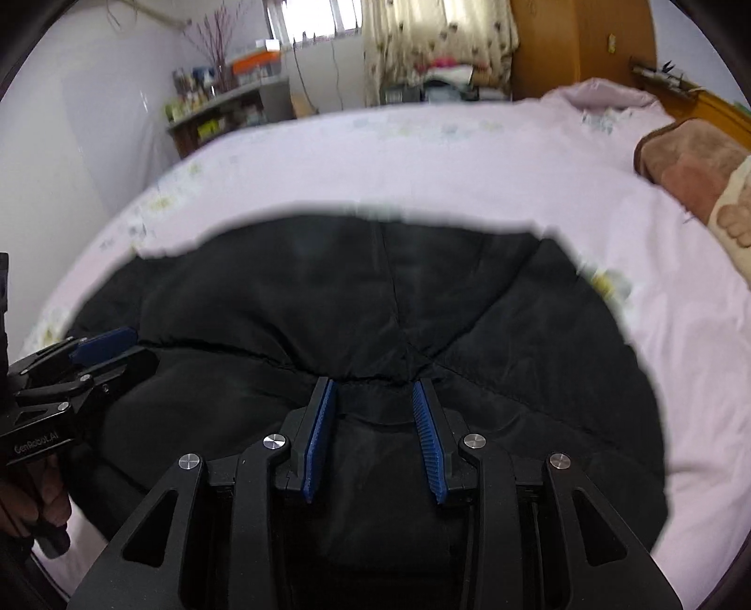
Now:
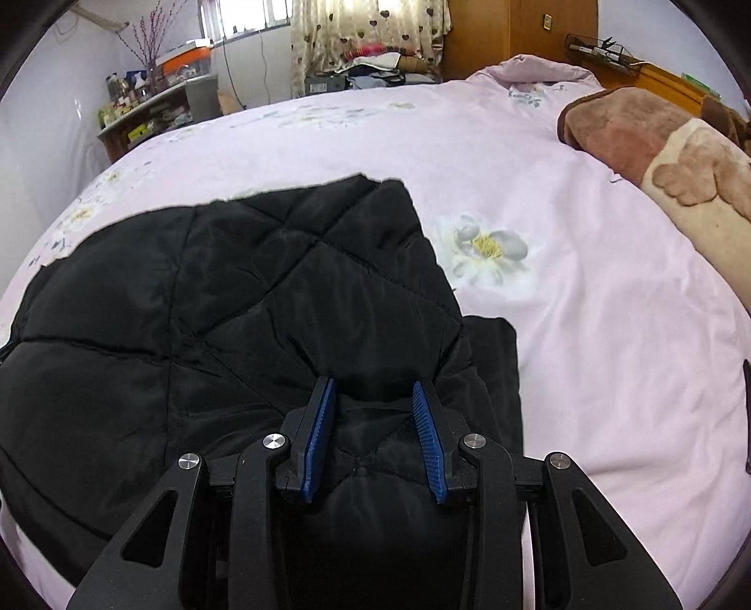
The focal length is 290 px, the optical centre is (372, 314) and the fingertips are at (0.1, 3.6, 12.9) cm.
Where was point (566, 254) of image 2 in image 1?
[660, 293]
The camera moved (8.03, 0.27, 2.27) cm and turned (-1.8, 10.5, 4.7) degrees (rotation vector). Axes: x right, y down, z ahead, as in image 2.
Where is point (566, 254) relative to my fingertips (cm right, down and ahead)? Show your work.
Match in image 1: (660, 293)
Lens distortion: too large to triangulate
Estimated depth ~ 20.6 cm
Right of the camera ~ 16.9 cm
Down from the camera ~ -5.2 cm
From the fingertips = (right, down, depth) - fingertips = (16.9, -5.2, 20.6) - (0.1, 3.6, 12.9) = (16.8, -8.8, 7.7) cm
Between the fingers? no
